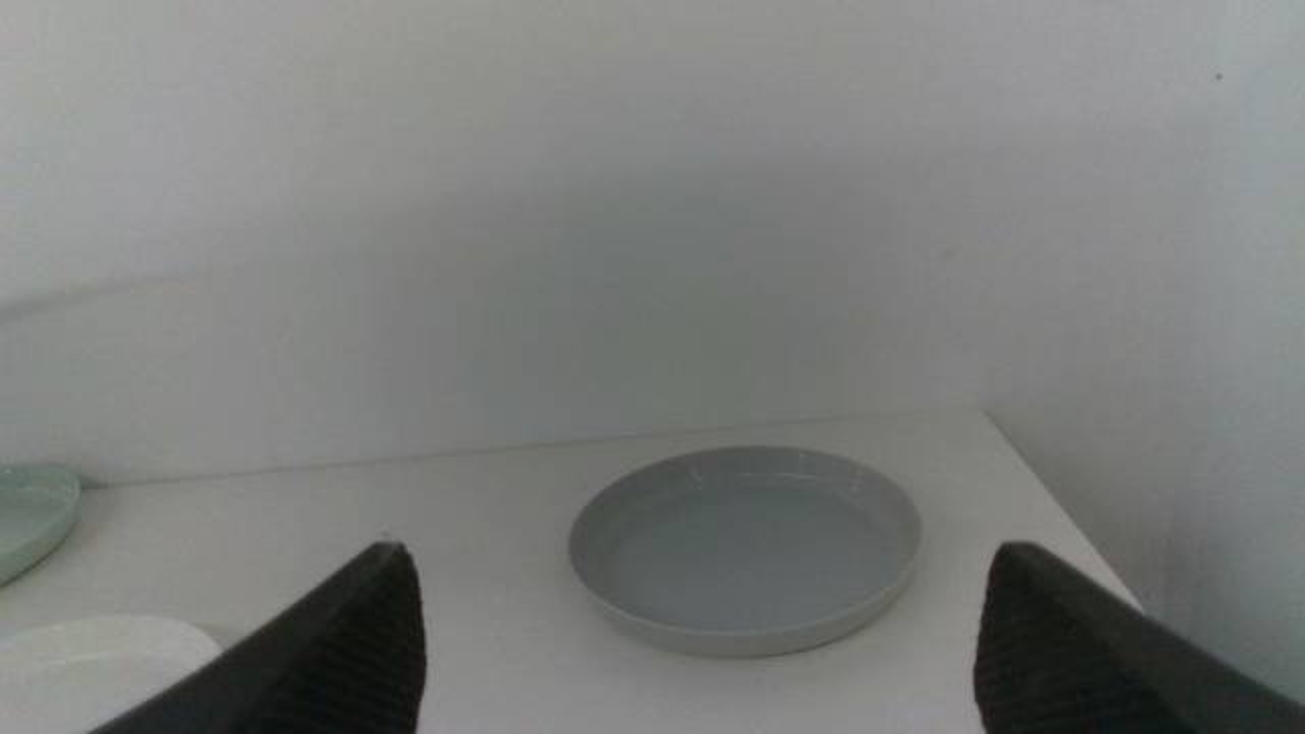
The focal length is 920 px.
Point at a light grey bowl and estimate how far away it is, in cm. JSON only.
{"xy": [745, 547], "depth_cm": 50.7}
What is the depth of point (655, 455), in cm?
63.3
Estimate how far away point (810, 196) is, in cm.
59.7
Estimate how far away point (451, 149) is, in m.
0.587
